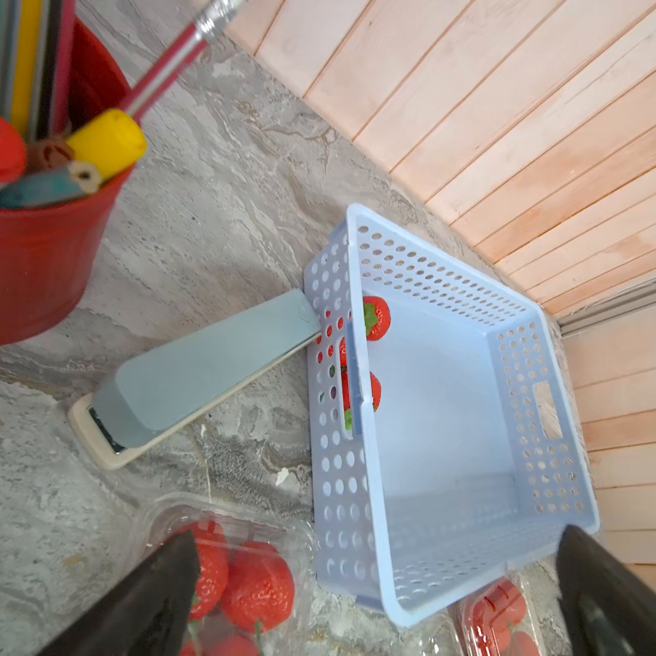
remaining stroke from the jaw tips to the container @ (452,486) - 20.7cm
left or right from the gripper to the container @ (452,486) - Right
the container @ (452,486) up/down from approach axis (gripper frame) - Down 20.9cm
